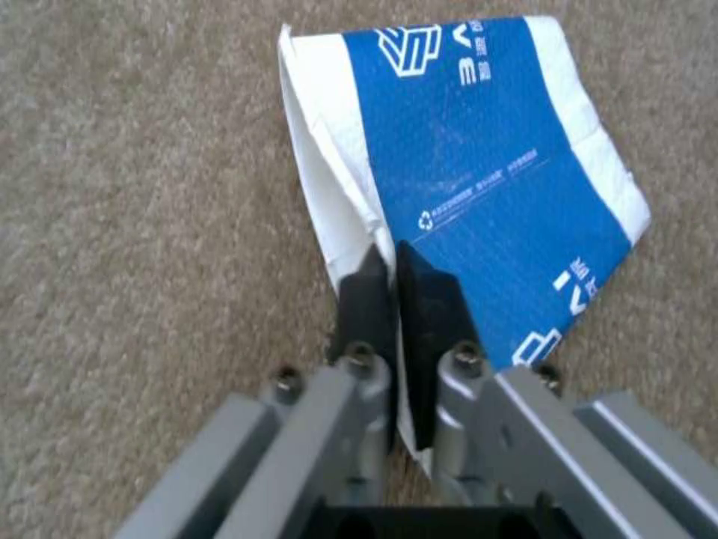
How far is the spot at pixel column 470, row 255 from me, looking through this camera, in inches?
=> 6.7 in.
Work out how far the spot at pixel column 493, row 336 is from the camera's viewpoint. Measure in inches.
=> 6.4 in.
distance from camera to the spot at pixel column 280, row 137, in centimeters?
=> 17.8 cm.
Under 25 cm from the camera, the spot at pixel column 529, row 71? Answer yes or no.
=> Yes.
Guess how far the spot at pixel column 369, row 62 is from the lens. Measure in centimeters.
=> 16.9 cm.
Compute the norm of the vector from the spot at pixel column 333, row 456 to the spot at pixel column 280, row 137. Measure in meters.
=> 0.135 m.
